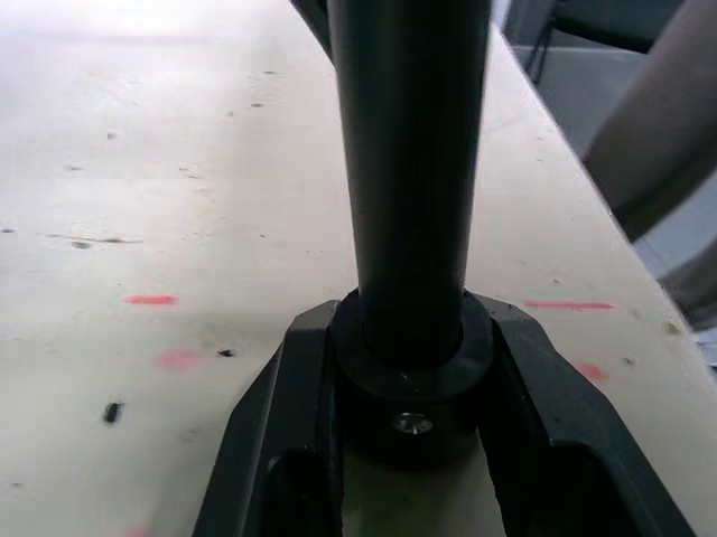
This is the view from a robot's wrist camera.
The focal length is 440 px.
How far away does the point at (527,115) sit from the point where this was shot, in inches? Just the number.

7.4

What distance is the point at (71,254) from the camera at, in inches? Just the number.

4.9

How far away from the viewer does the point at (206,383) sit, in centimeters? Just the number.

9.7

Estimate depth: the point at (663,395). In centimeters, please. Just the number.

9.9

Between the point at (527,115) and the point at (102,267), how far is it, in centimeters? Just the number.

17.1

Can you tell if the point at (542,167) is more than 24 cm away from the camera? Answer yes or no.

No

